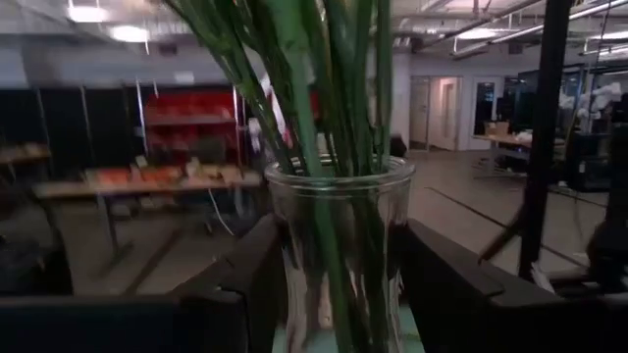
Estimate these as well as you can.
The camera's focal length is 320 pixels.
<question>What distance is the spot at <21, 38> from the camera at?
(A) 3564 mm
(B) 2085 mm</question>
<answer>(A) 3564 mm</answer>
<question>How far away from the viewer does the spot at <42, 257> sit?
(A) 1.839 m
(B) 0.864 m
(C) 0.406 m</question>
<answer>(A) 1.839 m</answer>
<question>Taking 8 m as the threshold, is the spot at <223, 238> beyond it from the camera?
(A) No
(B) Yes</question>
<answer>(A) No</answer>
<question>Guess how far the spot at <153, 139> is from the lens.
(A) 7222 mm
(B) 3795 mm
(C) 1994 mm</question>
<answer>(B) 3795 mm</answer>
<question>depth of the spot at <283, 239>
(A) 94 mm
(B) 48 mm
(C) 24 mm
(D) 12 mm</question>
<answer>(A) 94 mm</answer>
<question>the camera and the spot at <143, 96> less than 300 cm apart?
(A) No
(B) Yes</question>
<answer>(A) No</answer>
